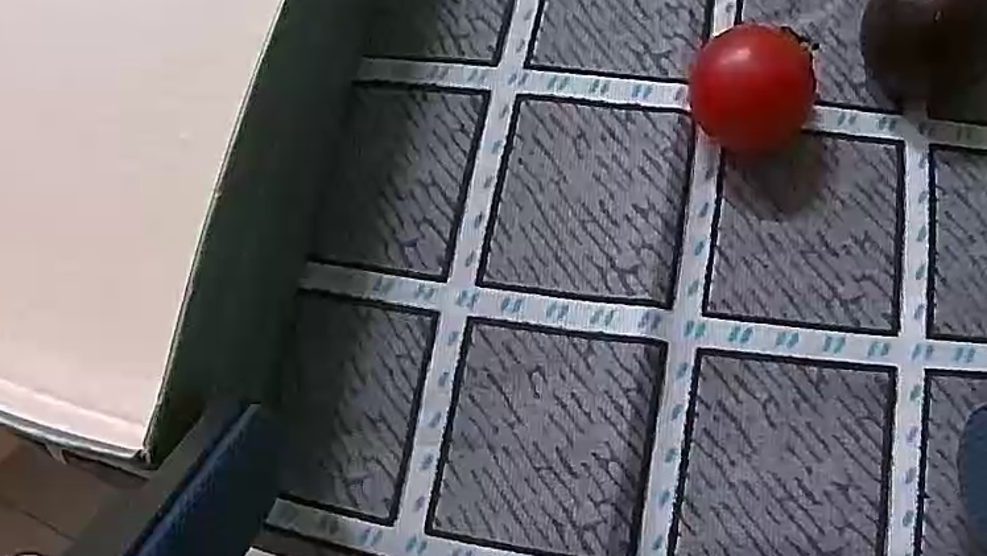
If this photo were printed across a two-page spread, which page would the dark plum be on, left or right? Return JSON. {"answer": "right"}
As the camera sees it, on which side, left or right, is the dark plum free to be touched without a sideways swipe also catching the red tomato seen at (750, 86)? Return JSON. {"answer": "right"}
